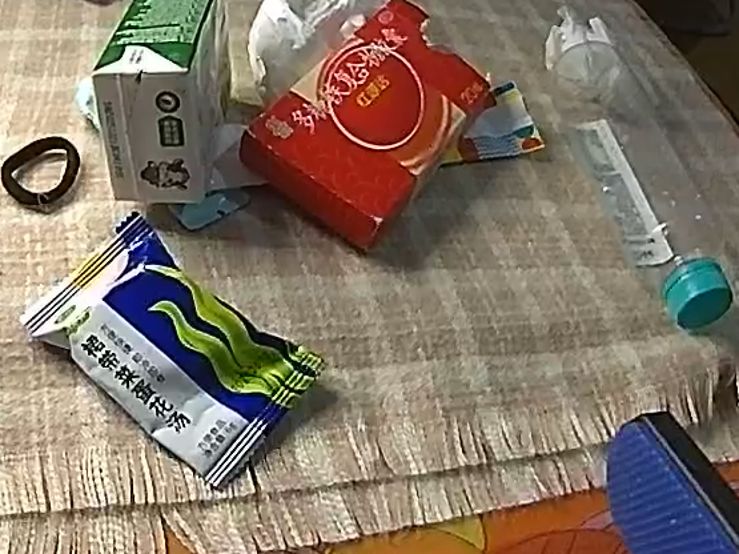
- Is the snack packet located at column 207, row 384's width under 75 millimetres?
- Yes.
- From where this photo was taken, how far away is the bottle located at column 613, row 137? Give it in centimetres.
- Around 48 centimetres.
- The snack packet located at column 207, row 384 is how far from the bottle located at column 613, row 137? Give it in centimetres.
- Around 31 centimetres.
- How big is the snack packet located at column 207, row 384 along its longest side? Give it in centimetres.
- Around 10 centimetres.
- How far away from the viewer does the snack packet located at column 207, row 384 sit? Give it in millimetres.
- Around 304 millimetres.
